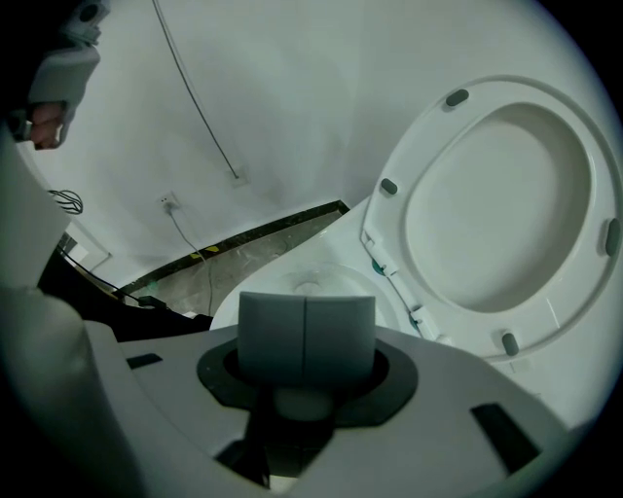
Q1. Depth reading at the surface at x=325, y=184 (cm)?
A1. 85.1

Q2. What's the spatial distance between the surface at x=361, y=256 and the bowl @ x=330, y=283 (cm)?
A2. 11.8

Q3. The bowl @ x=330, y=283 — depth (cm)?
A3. 39.9

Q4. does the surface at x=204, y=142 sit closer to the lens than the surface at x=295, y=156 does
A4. Yep

